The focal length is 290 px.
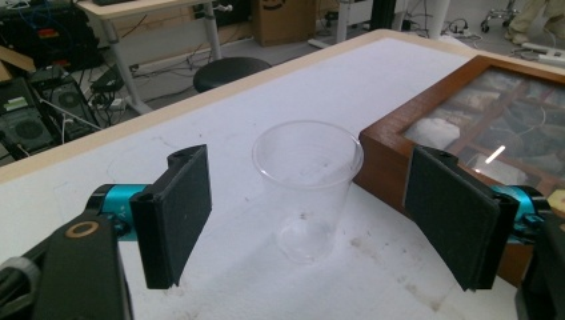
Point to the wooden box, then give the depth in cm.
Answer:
(481, 127), 27.1 cm

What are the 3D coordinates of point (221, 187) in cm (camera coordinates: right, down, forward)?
(-6.0, 2.9, 29.4)

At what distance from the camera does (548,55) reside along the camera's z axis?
229.5 centimetres

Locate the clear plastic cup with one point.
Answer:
(307, 187)

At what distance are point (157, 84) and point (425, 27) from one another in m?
2.400

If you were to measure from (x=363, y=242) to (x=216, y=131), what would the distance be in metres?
0.228

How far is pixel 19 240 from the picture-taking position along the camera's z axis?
0.251 m

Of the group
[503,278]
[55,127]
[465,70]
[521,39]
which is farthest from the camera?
[521,39]

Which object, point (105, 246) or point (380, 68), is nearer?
point (105, 246)

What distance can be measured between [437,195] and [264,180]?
10.5 cm

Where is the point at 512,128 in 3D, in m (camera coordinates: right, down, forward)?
(0.218, -0.028, 0.270)

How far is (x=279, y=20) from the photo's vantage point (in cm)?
249.4

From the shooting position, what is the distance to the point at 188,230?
0.281ft

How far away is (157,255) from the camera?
0.072 meters

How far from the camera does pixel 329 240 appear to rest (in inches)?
8.42

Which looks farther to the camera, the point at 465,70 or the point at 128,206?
the point at 465,70

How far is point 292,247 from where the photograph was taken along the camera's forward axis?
21.6 centimetres

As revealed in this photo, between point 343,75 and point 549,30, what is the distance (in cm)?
340.8

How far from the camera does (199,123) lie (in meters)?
0.390
